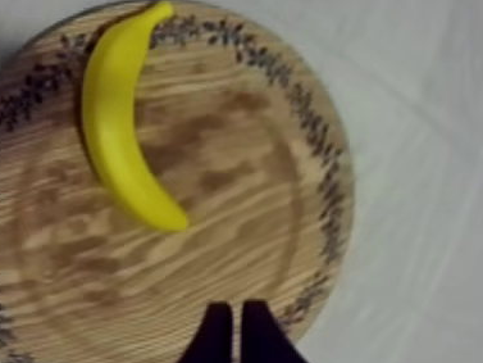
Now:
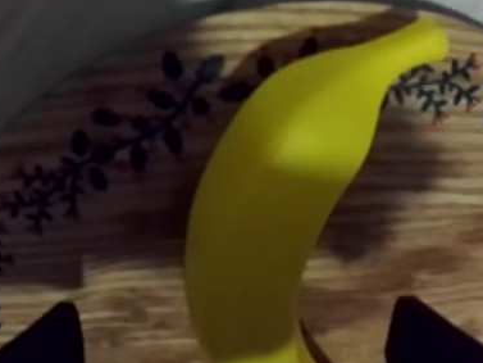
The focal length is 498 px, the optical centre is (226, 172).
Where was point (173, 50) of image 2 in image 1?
[64, 34]
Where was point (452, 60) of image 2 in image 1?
[183, 18]
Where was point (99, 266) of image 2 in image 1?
[40, 145]
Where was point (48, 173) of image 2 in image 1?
[13, 98]
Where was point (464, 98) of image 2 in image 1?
[194, 34]
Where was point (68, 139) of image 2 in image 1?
[22, 79]
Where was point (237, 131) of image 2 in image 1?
[94, 59]
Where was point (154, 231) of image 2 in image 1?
[64, 121]
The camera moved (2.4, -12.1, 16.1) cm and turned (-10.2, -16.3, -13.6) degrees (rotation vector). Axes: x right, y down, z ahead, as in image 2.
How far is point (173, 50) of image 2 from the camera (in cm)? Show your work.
In image 1: (64, 34)
Lens distortion: too large to triangulate
Estimated depth ≈ 13.0 cm
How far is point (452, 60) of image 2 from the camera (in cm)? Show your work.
In image 1: (183, 18)
Lens distortion: too large to triangulate
Estimated depth ≈ 13.7 cm
